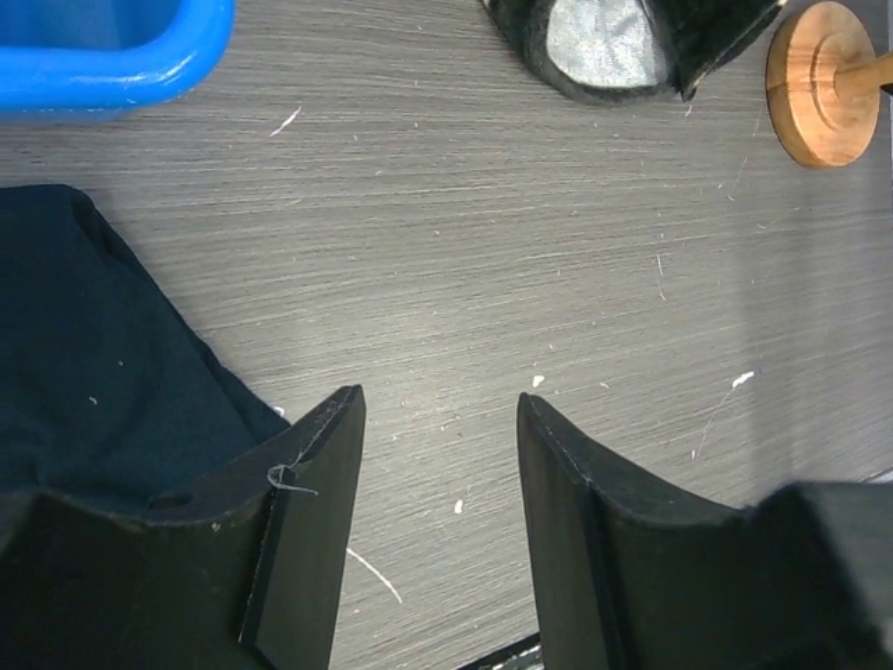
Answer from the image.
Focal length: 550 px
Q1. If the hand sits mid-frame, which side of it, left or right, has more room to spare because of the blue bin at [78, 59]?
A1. Right.

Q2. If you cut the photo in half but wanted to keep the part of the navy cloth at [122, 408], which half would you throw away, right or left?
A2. Right.

